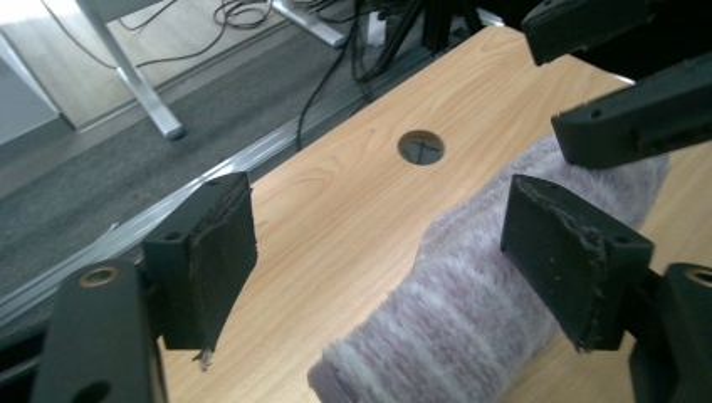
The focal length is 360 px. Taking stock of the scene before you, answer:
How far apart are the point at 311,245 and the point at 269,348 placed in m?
0.091

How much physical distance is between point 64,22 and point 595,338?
230.4 cm

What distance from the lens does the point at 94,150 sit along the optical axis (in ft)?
4.060

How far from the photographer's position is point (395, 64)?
1456 mm

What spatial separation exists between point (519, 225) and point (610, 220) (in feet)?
0.076

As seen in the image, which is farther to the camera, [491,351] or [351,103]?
[351,103]

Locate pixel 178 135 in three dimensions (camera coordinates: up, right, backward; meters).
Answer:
(0.227, -0.607, -1.254)

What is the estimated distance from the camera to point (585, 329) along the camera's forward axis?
7.3 cm

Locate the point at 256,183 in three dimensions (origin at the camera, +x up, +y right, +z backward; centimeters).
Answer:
(1.7, -9.9, -36.6)

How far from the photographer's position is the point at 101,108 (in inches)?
53.30

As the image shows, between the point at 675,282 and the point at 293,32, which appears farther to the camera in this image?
the point at 293,32

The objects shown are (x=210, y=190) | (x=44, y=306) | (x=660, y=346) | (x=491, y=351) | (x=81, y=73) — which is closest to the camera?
(x=660, y=346)

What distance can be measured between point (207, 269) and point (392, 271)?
0.246 m

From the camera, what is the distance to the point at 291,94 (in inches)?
54.11

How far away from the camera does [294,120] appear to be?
4.255 ft

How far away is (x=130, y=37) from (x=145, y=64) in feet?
0.770

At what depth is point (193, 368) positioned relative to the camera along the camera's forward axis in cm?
27.2

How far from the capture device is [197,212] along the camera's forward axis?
79 mm

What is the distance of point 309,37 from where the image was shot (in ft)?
5.182

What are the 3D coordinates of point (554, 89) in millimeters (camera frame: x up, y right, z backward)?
(131, 236, -425)

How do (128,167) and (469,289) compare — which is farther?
(128,167)

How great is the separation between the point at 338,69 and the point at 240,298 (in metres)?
1.300

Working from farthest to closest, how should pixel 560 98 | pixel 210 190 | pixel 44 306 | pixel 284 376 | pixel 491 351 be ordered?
pixel 44 306, pixel 560 98, pixel 284 376, pixel 491 351, pixel 210 190
